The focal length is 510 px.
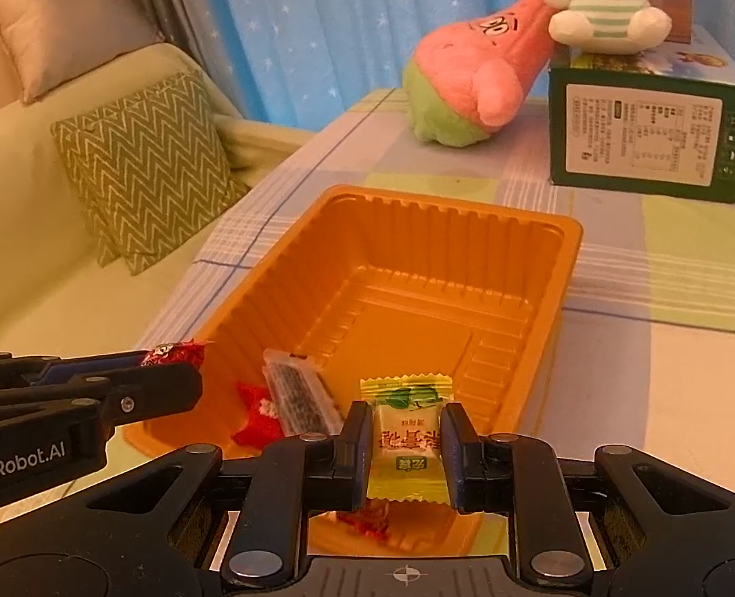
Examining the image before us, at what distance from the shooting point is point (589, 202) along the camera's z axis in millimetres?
466

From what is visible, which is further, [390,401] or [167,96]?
[167,96]

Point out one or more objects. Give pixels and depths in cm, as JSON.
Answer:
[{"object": "checked tablecloth", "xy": [718, 243], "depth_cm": 38.8}, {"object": "yellow-green candy", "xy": [408, 439], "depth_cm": 13.7}]

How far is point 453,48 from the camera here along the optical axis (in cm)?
53.1

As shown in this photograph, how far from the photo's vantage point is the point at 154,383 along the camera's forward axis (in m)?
0.169

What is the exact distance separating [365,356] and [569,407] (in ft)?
0.498

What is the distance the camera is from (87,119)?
1052 mm

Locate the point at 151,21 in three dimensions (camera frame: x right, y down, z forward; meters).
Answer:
(-0.662, -0.821, 1.288)

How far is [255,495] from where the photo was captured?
0.077 meters

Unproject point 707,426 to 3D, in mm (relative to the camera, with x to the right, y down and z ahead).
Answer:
(218, 84, 275)

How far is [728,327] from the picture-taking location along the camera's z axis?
0.323 metres

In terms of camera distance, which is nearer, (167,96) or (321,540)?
(321,540)

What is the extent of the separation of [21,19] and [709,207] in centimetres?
154.9

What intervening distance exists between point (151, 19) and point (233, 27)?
0.947 ft

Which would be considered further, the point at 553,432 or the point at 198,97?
the point at 198,97

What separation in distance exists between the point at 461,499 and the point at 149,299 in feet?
3.593

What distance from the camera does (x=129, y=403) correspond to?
0.513 ft

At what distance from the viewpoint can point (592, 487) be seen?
8.4cm
